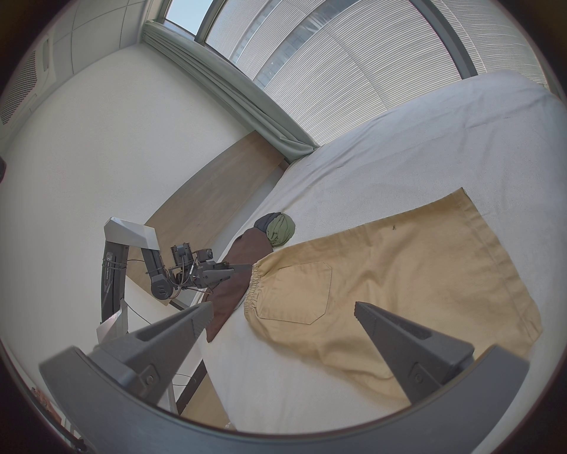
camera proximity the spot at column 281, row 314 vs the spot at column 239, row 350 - The spot at column 281, row 314
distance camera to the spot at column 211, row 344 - 37.4 cm
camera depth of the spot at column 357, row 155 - 55.4 cm
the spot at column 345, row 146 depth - 73.1 cm
